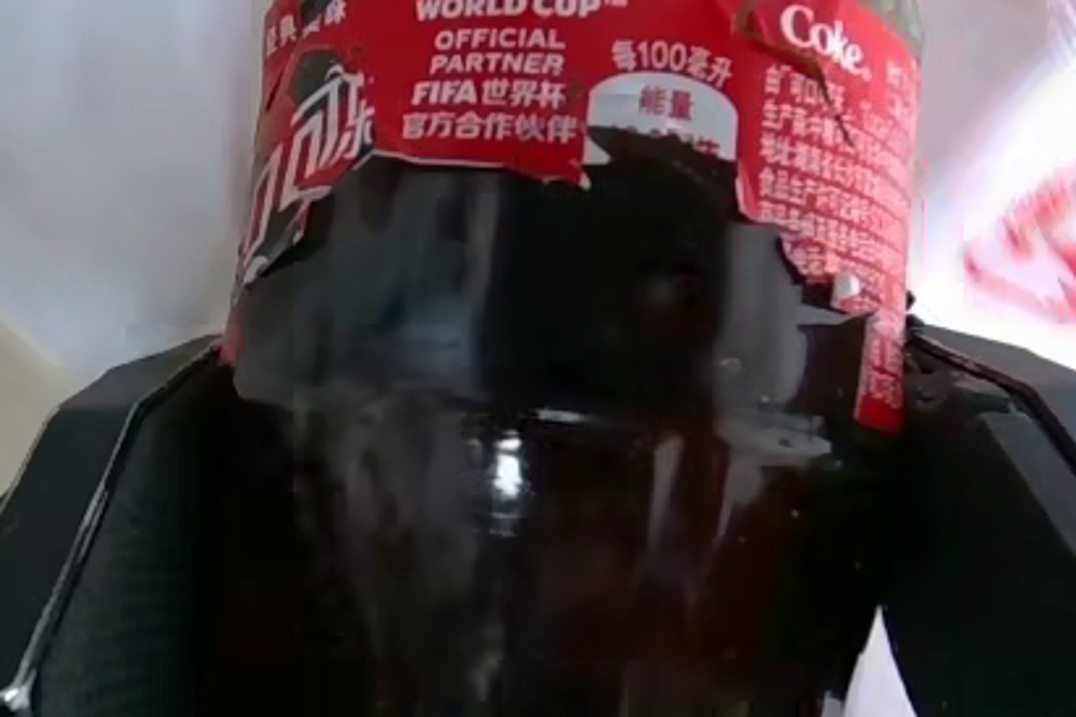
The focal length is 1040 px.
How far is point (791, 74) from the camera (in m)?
0.07
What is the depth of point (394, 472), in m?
0.07
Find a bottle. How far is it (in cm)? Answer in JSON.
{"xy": [569, 328], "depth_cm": 6.7}
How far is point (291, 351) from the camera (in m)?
0.07
